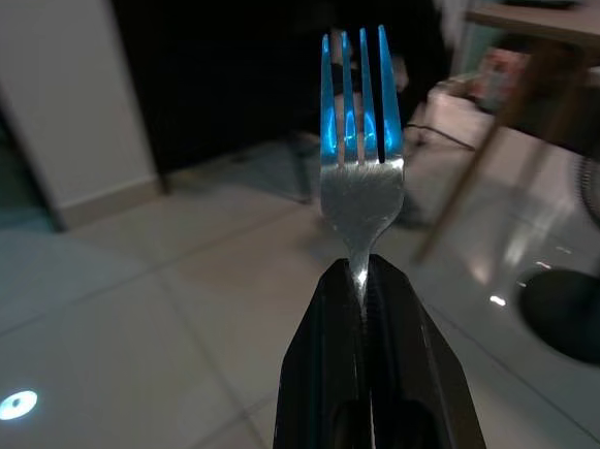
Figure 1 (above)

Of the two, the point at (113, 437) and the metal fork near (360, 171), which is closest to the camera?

The metal fork near (360, 171)

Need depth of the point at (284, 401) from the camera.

71 mm

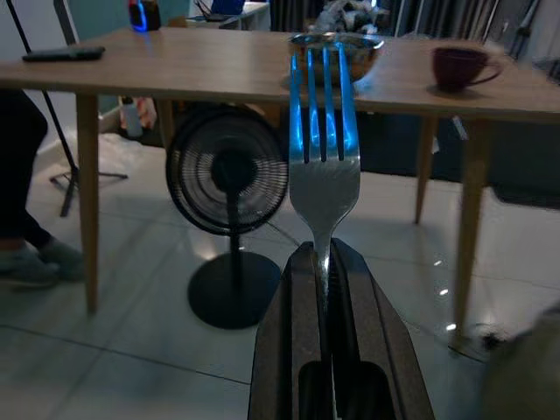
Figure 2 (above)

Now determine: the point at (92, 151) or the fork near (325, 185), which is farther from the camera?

The point at (92, 151)

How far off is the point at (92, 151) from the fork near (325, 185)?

870 mm

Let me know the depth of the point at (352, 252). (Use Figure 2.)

95 mm

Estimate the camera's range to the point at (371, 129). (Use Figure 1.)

119 mm

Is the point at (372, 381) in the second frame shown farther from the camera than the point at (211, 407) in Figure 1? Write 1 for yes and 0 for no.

0

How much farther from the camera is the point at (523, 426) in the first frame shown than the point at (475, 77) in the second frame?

237 mm

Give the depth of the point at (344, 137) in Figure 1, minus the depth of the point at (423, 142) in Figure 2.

-1080 mm

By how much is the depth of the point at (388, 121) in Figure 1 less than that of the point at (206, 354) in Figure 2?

831 mm

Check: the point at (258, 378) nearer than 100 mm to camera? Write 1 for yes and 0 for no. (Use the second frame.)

1

